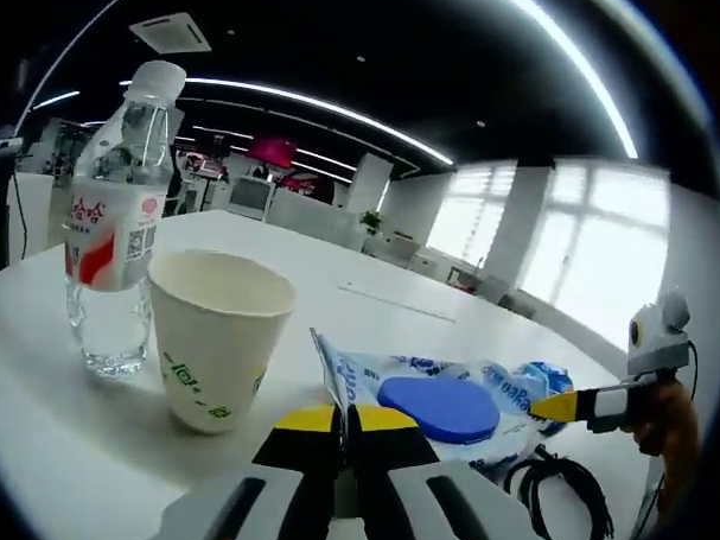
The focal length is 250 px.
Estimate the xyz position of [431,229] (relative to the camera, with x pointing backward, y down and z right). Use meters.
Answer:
(-4.798, -0.806, 1.404)

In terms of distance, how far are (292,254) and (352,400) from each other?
513 mm

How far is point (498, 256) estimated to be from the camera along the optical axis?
9.792ft

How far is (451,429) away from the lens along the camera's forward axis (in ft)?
0.432

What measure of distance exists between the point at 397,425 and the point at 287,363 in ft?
0.449

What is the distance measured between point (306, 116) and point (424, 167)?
2.817 meters

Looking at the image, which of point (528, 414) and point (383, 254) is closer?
point (528, 414)

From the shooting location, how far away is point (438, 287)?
0.968 meters

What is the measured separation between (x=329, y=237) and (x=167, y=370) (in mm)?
1251

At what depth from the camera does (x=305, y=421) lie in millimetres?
80

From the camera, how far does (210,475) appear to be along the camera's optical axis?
7.2 cm

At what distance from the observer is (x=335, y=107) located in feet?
11.435

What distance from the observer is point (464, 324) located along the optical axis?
548 mm

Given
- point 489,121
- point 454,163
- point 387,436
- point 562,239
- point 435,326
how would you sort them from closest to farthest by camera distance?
point 387,436, point 435,326, point 562,239, point 489,121, point 454,163

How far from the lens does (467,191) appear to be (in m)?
4.035

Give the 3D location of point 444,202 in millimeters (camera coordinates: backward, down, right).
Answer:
(-4641, -1344, 1655)

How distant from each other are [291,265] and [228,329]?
1.383 ft

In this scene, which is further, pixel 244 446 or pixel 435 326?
pixel 435 326

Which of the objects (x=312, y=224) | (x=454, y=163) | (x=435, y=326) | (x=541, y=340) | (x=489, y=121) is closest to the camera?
(x=435, y=326)

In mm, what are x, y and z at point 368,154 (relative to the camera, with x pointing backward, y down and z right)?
(-5546, -2740, 214)

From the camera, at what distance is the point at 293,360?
0.198 meters

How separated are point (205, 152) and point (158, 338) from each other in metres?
4.172

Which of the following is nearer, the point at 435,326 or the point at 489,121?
the point at 435,326
